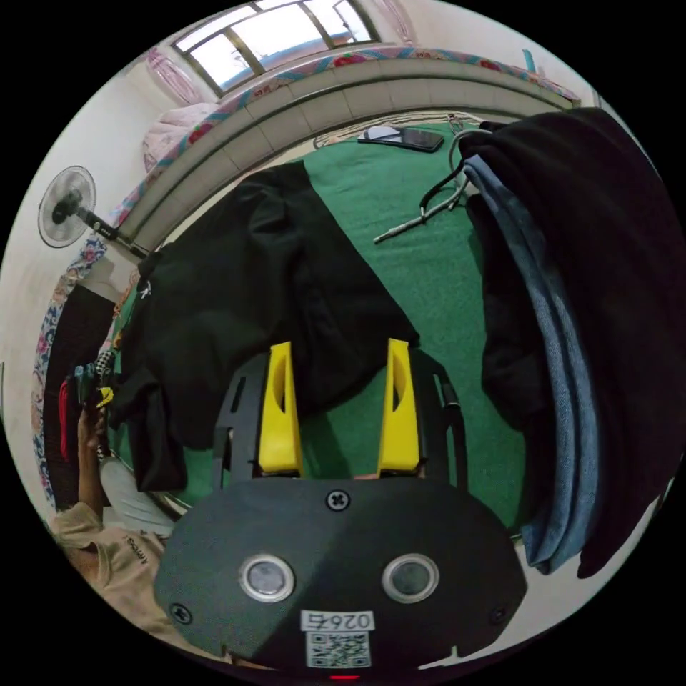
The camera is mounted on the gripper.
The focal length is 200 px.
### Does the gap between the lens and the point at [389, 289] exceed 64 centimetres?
No

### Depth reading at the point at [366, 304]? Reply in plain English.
The point at [366, 304] is at a depth of 26.0 centimetres.

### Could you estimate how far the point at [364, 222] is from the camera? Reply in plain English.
From the viewpoint of this photo, the point at [364, 222] is 31.4 centimetres away.

